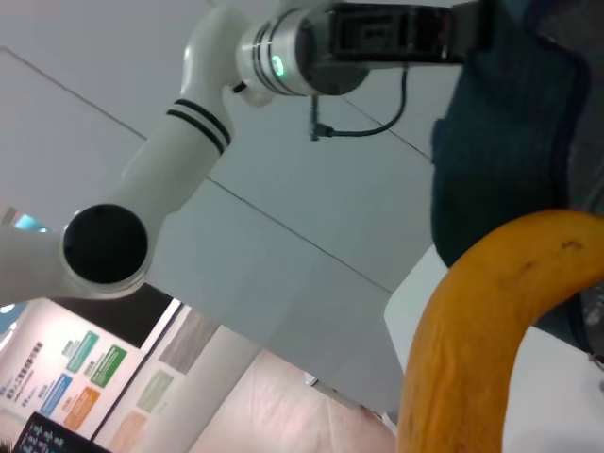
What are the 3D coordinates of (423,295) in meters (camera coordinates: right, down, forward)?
(0.140, 0.082, 0.698)

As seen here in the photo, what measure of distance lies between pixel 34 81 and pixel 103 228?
3.294 feet

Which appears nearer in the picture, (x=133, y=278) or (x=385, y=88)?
(x=133, y=278)

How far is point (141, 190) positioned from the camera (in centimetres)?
45.2

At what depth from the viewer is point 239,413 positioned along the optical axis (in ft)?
10.741

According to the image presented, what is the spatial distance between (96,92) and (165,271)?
18.22 inches

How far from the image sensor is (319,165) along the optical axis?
4.470 feet

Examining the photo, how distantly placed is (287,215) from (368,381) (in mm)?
548

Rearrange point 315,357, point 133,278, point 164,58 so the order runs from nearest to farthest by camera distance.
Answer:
point 133,278 < point 164,58 < point 315,357

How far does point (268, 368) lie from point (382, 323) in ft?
6.273

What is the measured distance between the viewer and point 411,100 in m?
1.307

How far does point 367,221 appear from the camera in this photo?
1.418 meters

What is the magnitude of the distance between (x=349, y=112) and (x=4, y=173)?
0.817 m

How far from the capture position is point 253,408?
10.283 feet

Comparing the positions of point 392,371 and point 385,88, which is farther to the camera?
point 392,371

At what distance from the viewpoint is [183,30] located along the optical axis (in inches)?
48.73

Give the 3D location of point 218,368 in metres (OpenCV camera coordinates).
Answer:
(-0.583, 0.907, 3.719)

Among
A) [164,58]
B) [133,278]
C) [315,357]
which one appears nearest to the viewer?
[133,278]

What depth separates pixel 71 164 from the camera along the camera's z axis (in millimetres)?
1341

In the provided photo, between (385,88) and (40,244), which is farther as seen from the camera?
(385,88)

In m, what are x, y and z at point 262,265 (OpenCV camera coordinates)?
(-0.117, 0.095, 1.461)

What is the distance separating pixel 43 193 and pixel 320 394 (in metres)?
1.566

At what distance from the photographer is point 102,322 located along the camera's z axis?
4925mm
